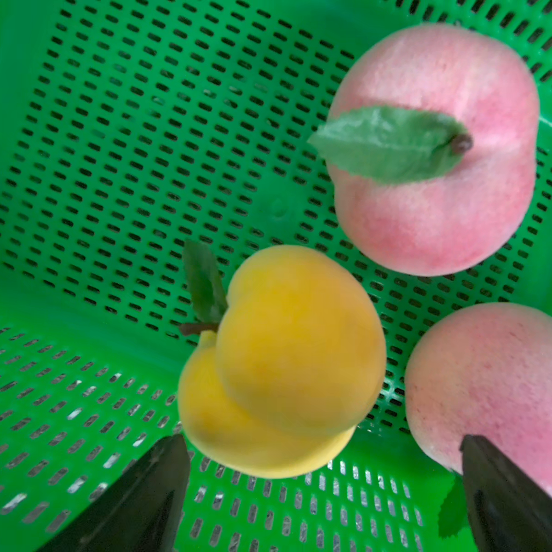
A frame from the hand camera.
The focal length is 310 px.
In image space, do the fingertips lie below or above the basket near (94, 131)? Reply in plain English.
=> In the picture, the fingertips are below the basket near (94, 131).
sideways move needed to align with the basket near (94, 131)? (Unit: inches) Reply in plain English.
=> Relative to the jaws, the side-to-side position of the basket is 4.7 inches to the left.
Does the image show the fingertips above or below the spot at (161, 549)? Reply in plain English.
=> In the image, the fingertips are above the spot at (161, 549).
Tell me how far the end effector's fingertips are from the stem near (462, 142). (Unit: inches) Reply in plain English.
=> The stem near (462, 142) is located 3.8 inches from the end effector's fingertips.
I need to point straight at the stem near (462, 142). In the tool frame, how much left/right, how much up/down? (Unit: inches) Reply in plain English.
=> To center the stem near (462, 142) on the tool axis, the gripper moves 1.6 inches to the right and 3.1 inches up.
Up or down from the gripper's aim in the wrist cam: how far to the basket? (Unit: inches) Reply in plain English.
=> From the hand camera's perspective, the basket is offset from the gripper centerline by 3.1 inches up.
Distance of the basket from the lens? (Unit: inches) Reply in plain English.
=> The basket appears at a camera distance of 6.3 inches.
